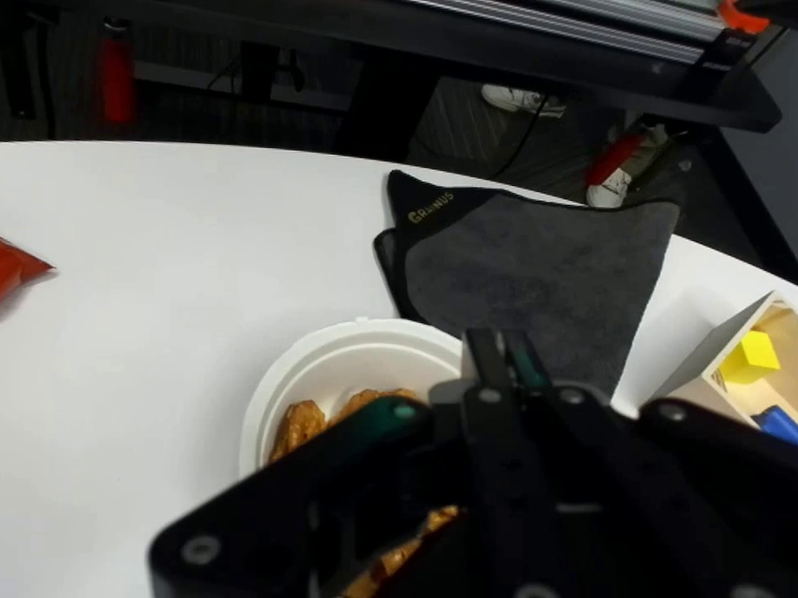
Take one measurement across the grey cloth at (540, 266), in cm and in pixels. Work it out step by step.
Real size ≈ 17.4 cm
Edge pixels: (432, 232), (647, 301)
Size in the image = √((647 - 432)² + (301 - 232)²) = 226 px
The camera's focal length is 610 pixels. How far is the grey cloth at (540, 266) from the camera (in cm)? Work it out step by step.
Distance from the camera = focal length · real size / size in the image = 610 · 17.4 / 226 = 47.0 cm
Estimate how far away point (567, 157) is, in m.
1.849
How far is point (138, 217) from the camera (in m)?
0.378
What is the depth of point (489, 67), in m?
0.431
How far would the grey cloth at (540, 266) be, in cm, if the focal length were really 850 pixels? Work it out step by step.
Distance from the camera = focal length · real size / size in the image = 850 · 17.4 / 226 = 65.4 cm
